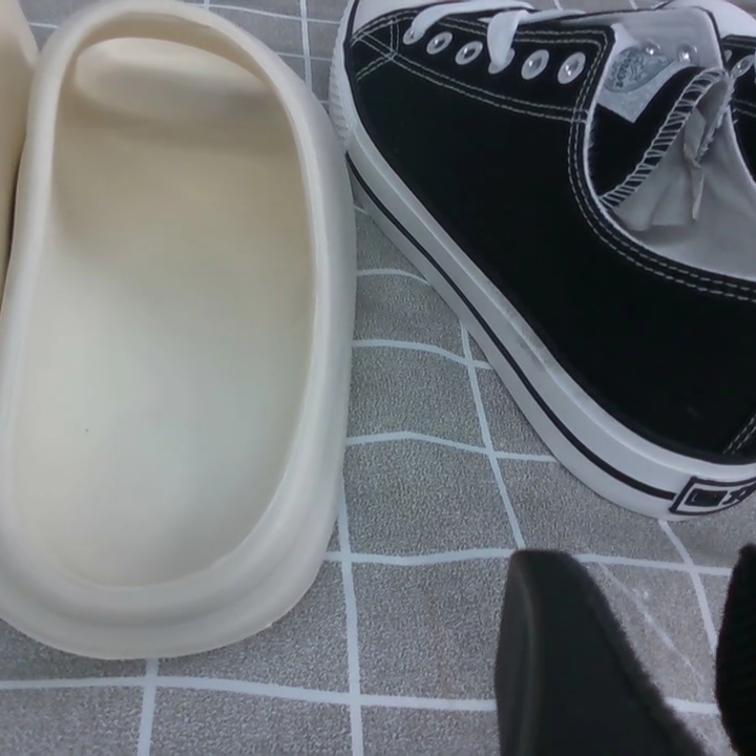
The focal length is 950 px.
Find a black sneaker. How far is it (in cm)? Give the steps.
Location: (541, 153)
Edge pixels: (461, 316), (722, 117)
Size in pixels = √((722 - 461)² + (316 - 117)²) = 328 px
Real size ≈ 10.4 cm
Depth = focal length · real size / size in pixels = 950 · 10.4 / 328 = 30.1 cm
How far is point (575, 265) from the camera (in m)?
0.278
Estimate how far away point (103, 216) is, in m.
0.319
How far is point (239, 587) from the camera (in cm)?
22.1
